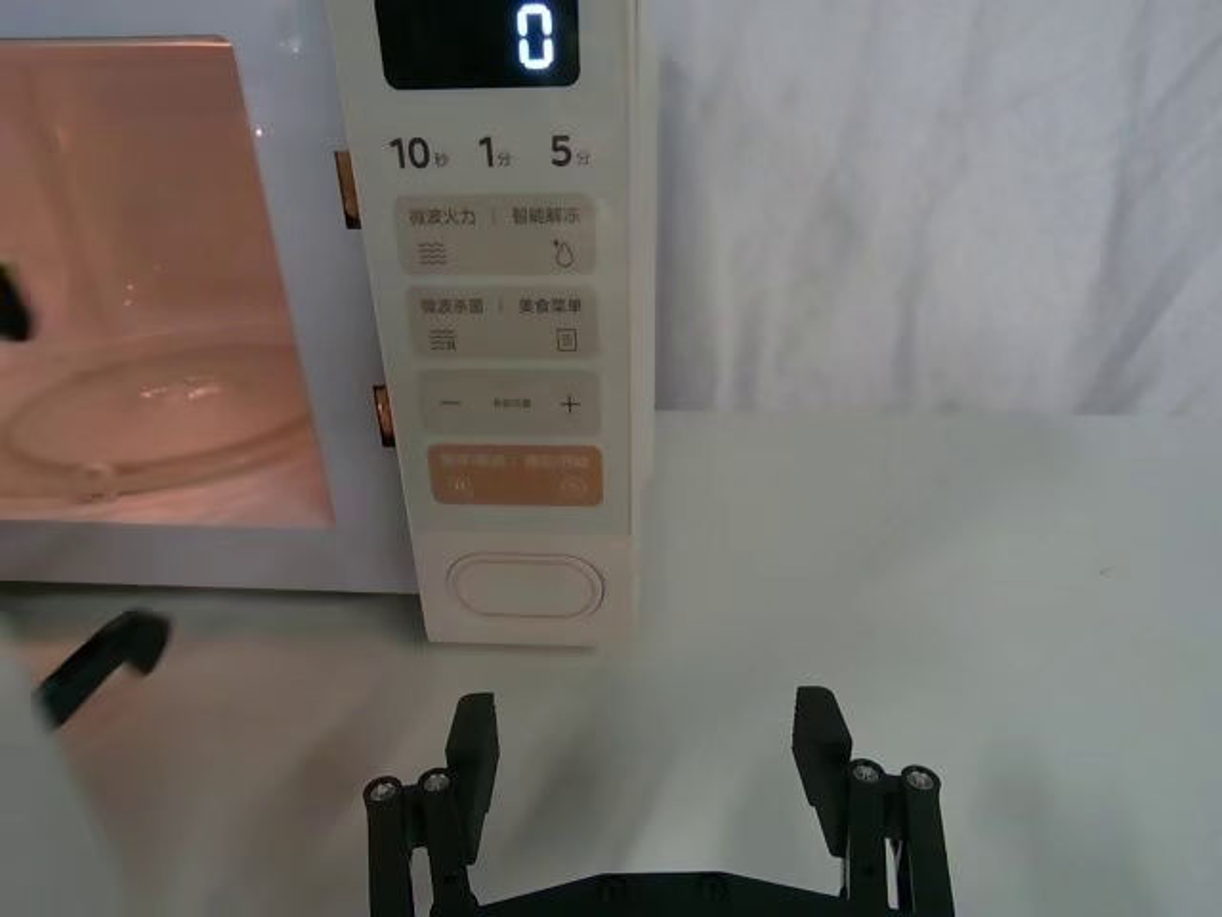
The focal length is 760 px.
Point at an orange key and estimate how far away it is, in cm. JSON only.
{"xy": [518, 476], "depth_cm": 25.3}
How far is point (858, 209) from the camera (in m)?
0.52
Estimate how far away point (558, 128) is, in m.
0.20
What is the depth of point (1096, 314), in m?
0.55
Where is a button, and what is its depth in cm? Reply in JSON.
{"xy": [526, 587], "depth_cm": 27.4}
